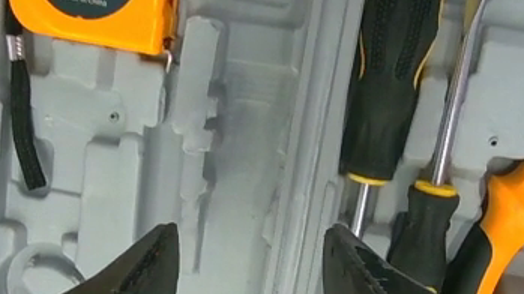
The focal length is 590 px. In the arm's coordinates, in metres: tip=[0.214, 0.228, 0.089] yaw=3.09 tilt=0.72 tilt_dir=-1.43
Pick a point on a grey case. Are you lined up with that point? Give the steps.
Grey case: at (218, 144)
Where the gripper would land if it went straight down: (278, 188)
Gap right in the image ≈ -0.025 m
Gap up in the image ≈ 0.014 m
Image right, in the arm's axes = (cos(yaw), sin(yaw)) = (cos(3.09), sin(3.09)) = (-0.999, 0.052)
Image up, in the arm's axes = (-sin(yaw), cos(yaw)) = (-0.052, -0.999)
Move = gap right × image right + gap up × image up = -0.025 × (-0.999, 0.052) + 0.014 × (-0.052, -0.999) = (0.024, -0.015) m
New position = tip + move = (0.214, 0.228) + (0.024, -0.015) = (0.238, 0.213) m
Length of the move = √(0.024² + (-0.015)²) = 0.028 m
Lined up (within 0.02 m)? 0.028 ≥ 0.02, so no
